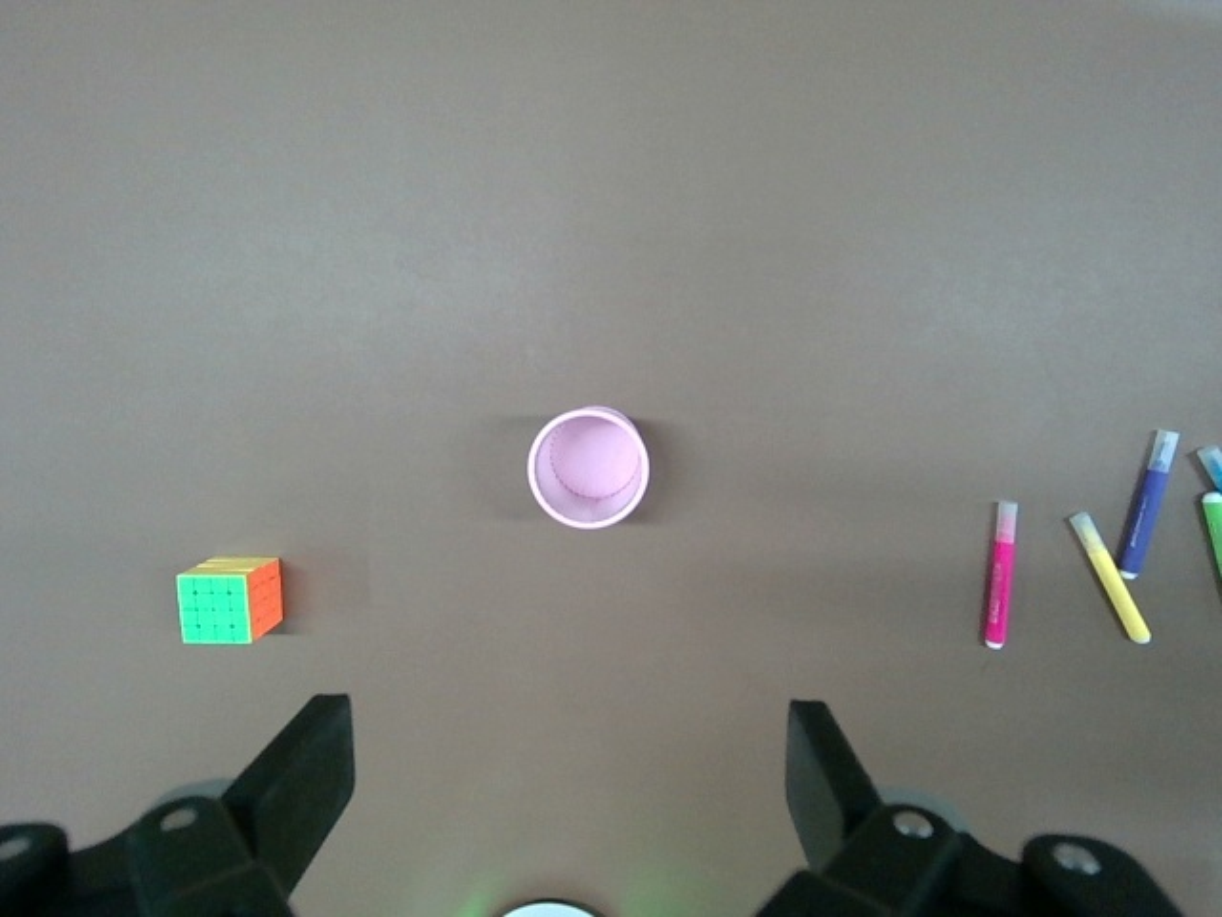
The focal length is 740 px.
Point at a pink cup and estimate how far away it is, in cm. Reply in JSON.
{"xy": [587, 467], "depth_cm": 64.3}
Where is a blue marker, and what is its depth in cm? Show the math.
Position in the image: (1142, 514)
Opposite edges: (1125, 577), (1168, 431)
Size in the image = √((1168 − 1125)² + (577 − 431)²) = 152 px
Actual size ≈ 13.2 cm
Depth = focal length × actual size / size in the image = 740 × 13.2 / 152 = 64.3 cm
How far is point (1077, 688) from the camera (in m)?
0.669
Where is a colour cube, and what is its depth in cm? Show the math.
Position in the image: (231, 602)
Opposite edges: (230, 558), (230, 642)
Size in the image = 642 − 558 = 84 px
Actual size ≈ 7.2 cm
Depth = focal length × actual size / size in the image = 740 × 7.2 / 84 = 63.4 cm
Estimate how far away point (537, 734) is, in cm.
68.6
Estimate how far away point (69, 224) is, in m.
0.630
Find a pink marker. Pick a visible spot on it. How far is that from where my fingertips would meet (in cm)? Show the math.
Where the fingertips would meet: pixel (569, 746), depth ≈ 16.4 cm
Pink marker: pixel (1007, 511), depth ≈ 64.5 cm
Ahead = object depth − fingertip depth = 64.5 − 16.4 = 48.1 cm
Right of the fingertips ≈ 35.3 cm
Down from the fingertips ≈ -2.3 cm
Straight-line distance = √(ahead² + right² + down²) = √(48.1² + 35.3² + (-2.3)²) = 59.7 cm
